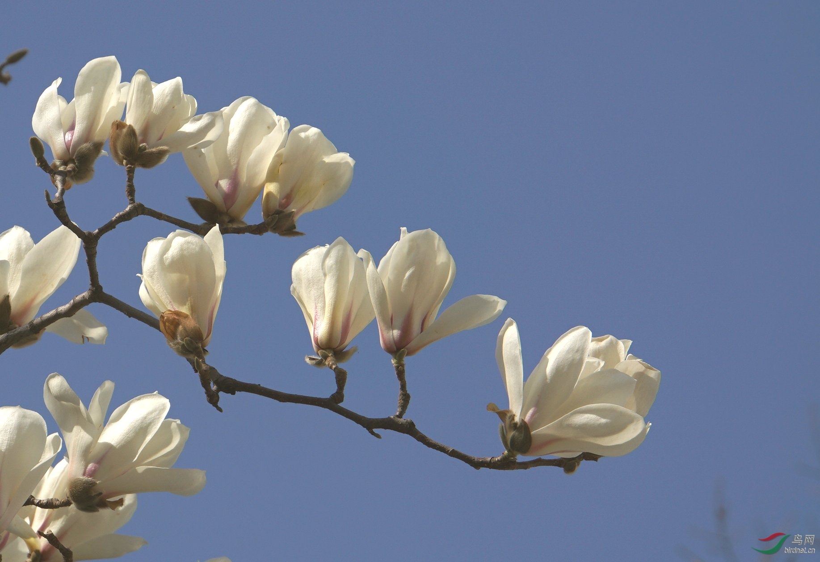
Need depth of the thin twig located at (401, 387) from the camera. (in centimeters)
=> 70.2 centimeters.
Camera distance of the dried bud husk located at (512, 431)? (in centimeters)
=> 66.7 centimeters.
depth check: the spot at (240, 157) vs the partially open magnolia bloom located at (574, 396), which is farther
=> The spot at (240, 157).
